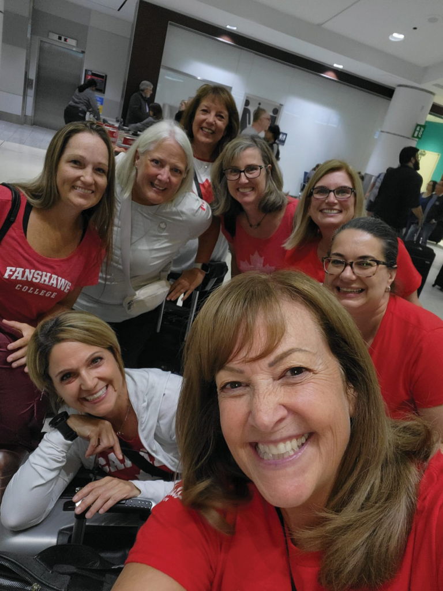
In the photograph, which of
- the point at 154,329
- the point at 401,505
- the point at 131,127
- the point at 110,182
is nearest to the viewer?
the point at 401,505

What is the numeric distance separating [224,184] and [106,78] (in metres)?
13.1

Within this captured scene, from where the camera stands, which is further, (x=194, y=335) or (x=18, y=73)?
(x=18, y=73)

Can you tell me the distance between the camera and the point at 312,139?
11.4 m

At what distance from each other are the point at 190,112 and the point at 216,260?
1001 mm

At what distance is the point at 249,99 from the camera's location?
10.5 metres

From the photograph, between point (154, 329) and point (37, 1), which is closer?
point (154, 329)

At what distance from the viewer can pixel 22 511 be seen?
4.46 ft

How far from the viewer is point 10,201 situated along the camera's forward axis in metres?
1.76

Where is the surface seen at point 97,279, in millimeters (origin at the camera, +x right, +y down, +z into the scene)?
(-616, -81, 2074)

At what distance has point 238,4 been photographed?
7.66 metres

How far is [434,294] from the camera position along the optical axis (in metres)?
6.66

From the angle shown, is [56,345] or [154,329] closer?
[56,345]

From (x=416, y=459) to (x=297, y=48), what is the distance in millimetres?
10108

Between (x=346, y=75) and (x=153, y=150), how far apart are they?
404 inches

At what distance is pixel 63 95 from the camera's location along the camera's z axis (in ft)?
45.9

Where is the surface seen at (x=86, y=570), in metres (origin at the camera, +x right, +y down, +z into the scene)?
(-0.38, 0.77, 1.18)

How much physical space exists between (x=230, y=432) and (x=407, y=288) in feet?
4.81

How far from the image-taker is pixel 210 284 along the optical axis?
2.86m

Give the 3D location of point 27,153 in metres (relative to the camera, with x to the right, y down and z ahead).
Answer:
(-3.93, -2.87, 8.48)

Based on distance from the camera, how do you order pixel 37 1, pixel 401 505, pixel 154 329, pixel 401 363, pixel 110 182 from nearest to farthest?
1. pixel 401 505
2. pixel 401 363
3. pixel 110 182
4. pixel 154 329
5. pixel 37 1

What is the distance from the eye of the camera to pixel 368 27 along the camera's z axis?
289 inches

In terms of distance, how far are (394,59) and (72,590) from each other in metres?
10.4
